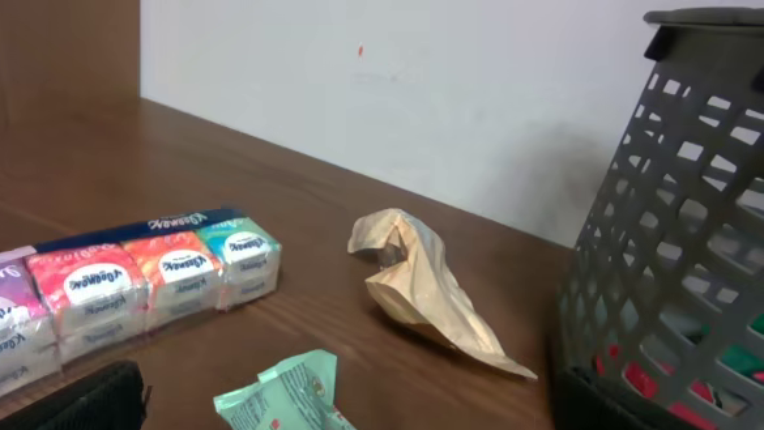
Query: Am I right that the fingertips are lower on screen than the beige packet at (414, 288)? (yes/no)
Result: yes
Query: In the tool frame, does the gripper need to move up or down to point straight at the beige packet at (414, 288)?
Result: down
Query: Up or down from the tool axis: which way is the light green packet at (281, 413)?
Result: down
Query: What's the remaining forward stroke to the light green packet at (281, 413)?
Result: ~0.097 m
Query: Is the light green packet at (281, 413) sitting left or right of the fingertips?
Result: left
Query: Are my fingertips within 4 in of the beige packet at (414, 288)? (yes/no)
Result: no
